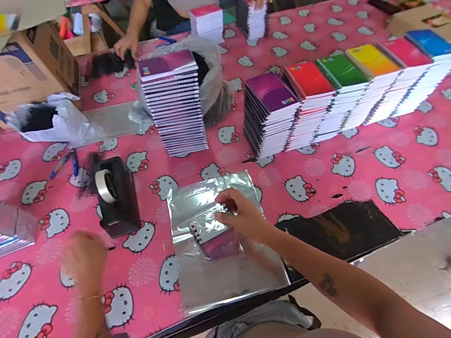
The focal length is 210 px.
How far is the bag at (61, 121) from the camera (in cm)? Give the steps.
Edges: (7, 122), (89, 122)
Real size ≈ 28.4 cm
Size in the image = 89 - 7 = 82 px
Distance from the camera = focal length * real size / size in the image = 210 * 28.4 / 82 = 72.7 cm
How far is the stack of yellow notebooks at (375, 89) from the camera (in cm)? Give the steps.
Edges: (365, 44), (363, 123)
Real size ≈ 24.7 cm
Size in the image = sqrt((365 - 363)^2 + (123 - 44)^2) = 79 px
Distance from the camera = focal length * real size / size in the image = 210 * 24.7 / 79 = 65.7 cm
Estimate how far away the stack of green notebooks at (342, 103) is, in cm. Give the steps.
Edges: (335, 54), (333, 137)
Real size ≈ 26.0 cm
Size in the image = sqrt((335 - 333)^2 + (137 - 54)^2) = 83 px
Distance from the camera = focal length * real size / size in the image = 210 * 26.0 / 83 = 65.8 cm
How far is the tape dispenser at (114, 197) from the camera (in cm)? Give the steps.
Edges: (110, 158), (123, 235)
Real size ≈ 21.5 cm
Size in the image = sqrt((123 - 110)^2 + (235 - 158)^2) = 78 px
Distance from the camera = focal length * real size / size in the image = 210 * 21.5 / 78 = 57.9 cm
